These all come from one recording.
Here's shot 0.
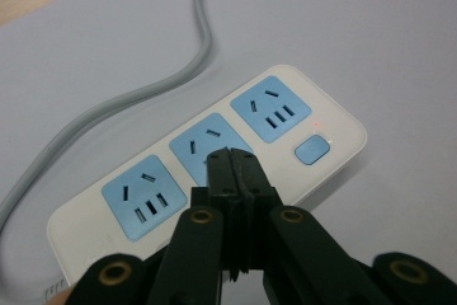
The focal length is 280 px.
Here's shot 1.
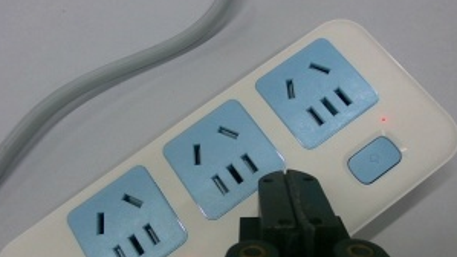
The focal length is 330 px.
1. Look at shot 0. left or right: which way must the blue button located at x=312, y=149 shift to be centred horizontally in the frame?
Left.
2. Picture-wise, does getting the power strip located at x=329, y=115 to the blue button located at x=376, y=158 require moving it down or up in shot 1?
Down.
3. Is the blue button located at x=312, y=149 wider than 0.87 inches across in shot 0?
Nope.
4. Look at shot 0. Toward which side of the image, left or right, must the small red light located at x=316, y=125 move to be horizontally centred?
Left.
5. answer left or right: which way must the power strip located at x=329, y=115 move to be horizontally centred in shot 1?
Left.
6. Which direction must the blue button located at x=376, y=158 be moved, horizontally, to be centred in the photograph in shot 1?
Left.
